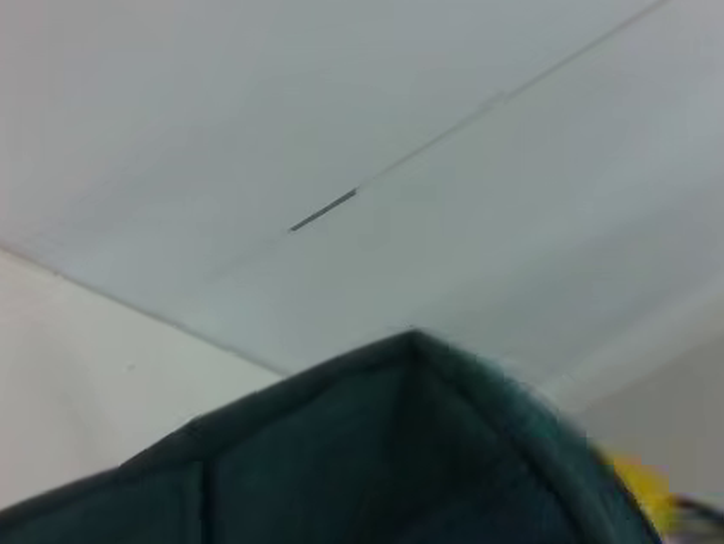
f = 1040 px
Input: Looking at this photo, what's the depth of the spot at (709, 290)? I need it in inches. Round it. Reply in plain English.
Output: Along the camera's viewing axis, the spot at (709, 290) is 47 in out.
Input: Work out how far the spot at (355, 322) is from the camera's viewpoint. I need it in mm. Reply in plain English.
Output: From where the picture was taken, the spot at (355, 322) is about 802 mm away.
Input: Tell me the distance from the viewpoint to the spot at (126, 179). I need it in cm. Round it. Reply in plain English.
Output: Looking through the camera, the spot at (126, 179) is about 50 cm away.
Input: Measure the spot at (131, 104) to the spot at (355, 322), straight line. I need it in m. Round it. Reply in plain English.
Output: As the crow flies, the spot at (131, 104) to the spot at (355, 322) is 0.38 m.
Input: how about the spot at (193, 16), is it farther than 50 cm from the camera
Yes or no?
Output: No.
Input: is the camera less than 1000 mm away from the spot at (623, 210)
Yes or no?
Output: Yes.
